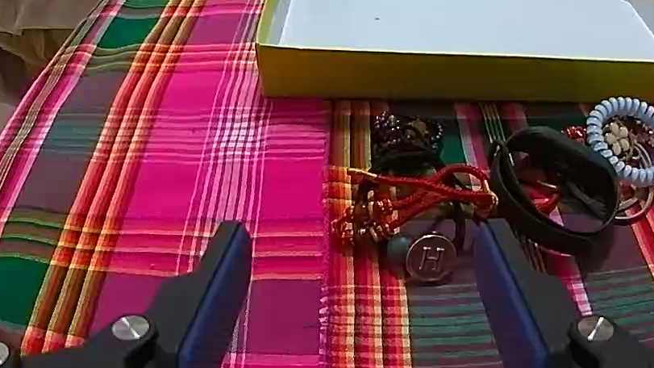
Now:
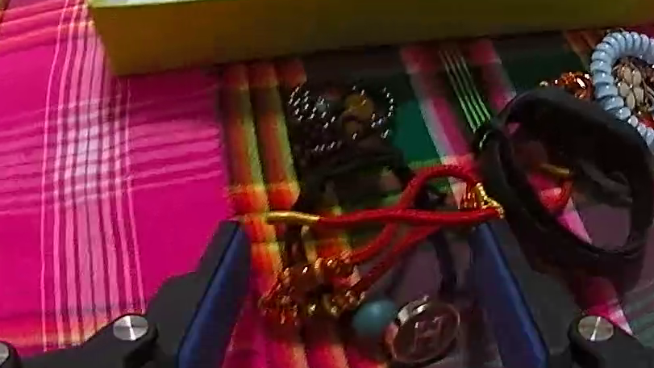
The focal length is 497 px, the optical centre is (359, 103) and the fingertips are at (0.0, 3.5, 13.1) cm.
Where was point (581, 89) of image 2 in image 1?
[579, 137]
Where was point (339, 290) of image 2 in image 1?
[382, 223]
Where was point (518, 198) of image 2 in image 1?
[511, 195]
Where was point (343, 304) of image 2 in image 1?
[382, 232]
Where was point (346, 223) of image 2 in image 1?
[394, 182]
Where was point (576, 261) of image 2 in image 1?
[549, 240]
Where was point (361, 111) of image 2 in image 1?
[417, 126]
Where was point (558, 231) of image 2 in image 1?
[538, 217]
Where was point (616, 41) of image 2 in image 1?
[610, 104]
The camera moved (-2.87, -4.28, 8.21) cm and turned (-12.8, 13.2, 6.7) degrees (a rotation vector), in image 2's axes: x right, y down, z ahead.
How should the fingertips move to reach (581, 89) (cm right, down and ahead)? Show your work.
Same point in image 1: (579, 137)
Lens distortion: large, but it mostly cancels out here
Without the rotation = (579, 137) rotated by (12.8, -13.2, -6.7) degrees = (451, 8)
Parallax in x = 451 − 581 = -130 px
Pixels from centre = 451 − 359 = 92 px
Depth = (focal length × move right − pixels from centre × move ahead) ÷ parallax = (497 × (-2.87) − 92 × 8.21) ÷ (-130) = (-1426.39 − 755.32) ÷ (-130) = -2181.71 ÷ (-130) = 16.8 cm
Right of the camera ≈ 8.1 cm
Down from the camera ≈ -0.5 cm
Offset = (right, down, depth) − fingertips = (8.1, -0.5, 16.8) − (0.0, 3.5, 13.1) = (8.1, -4.0, 3.7) cm
Would closing now pinch that exact spot? no
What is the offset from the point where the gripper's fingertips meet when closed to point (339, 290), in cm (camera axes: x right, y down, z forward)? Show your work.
Same point in image 1: (382, 223)
Lens distortion: small
Without the rotation = (382, 223) rotated by (12.8, -13.2, -6.7) degrees = (274, 114)
Parallax in y = 114 − 290 = -176 px
Pixels from centre = 114 − 103 = 11 px
Depth = (focal length × move down − pixels from centre × move ahead) ÷ parallax = (497 × (-4.28) − 11 × 8.21) ÷ (-176) = (-2127.16 − 90.31) ÷ (-176) = -2217.47 ÷ (-176) = 12.6 cm
Right of the camera ≈ -0.5 cm
Down from the camera ≈ 5.0 cm
Offset = (right, down, depth) − fingertips = (-0.5, 5.0, 12.6) − (0.0, 3.5, 13.1) = (-0.5, 1.5, -0.5) cm
Would closing now pinch that exact spot? maybe
